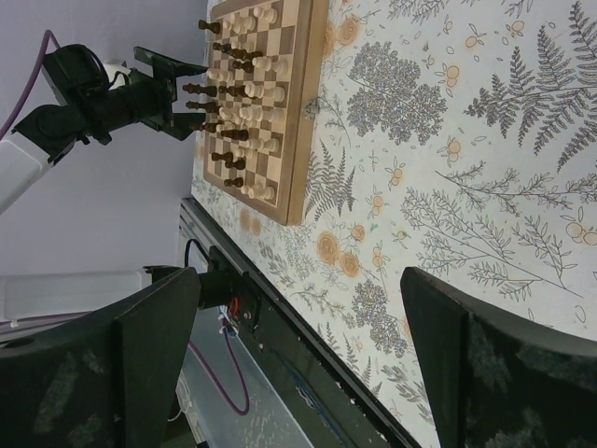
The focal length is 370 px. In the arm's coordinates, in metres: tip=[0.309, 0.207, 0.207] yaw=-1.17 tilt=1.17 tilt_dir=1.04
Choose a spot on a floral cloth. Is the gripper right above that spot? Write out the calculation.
Floral cloth: pixel (452, 162)
Where the gripper would land: (520, 245)
Offset right in the image ≈ -0.052 m
Offset up in the image ≈ 0.065 m
Image right, in the arm's axes = (cos(yaw), sin(yaw)) = (cos(-1.17), sin(-1.17)) = (0.390, -0.921)
Image up, in the arm's axes = (-sin(yaw), cos(yaw)) = (0.921, 0.390)
Move = offset right × image right + offset up × image up = -0.052 × (0.390, -0.921) + 0.065 × (0.921, 0.390) = (0.040, 0.073) m
Target = tip + move = (0.309, 0.207) + (0.040, 0.073) = (0.349, 0.280) m
Distance to move = √(0.040² + 0.073²) = 0.083 m
Lined up (within 0.02 m)? 0.083 ≥ 0.02, so no
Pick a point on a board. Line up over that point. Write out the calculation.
Board: pixel (293, 39)
Where the gripper would land: (520, 245)
Offset right in the image ≈ -0.233 m
Offset up in the image ≈ 0.226 m
Image right, in the arm's axes = (cos(yaw), sin(yaw)) = (cos(-1.17), sin(-1.17)) = (0.390, -0.921)
Image up, in the arm's axes = (-sin(yaw), cos(yaw)) = (0.921, 0.390)
Move = offset right × image right + offset up × image up = -0.233 × (0.390, -0.921) + 0.226 × (0.921, 0.390) = (0.117, 0.303) m
Target = tip + move = (0.309, 0.207) + (0.117, 0.303) = (0.426, 0.510) m
Distance to move = √(0.117² + 0.303²) = 0.325 m
Lined up already (within 0.02 m)? 0.325 ≥ 0.02, so no
